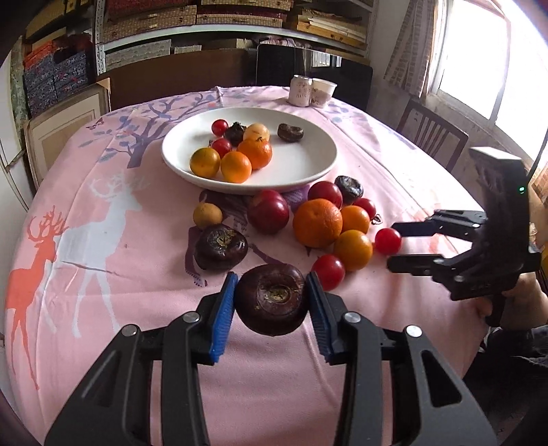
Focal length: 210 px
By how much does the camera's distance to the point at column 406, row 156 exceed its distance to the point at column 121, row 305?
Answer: 10.2 inches
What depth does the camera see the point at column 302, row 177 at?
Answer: 10.5 inches
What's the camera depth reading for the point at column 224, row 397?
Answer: 4.2 inches
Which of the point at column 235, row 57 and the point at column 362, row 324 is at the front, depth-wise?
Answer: the point at column 362, row 324
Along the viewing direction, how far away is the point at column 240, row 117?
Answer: 14.4 inches
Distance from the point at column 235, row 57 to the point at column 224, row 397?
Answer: 54.8 inches
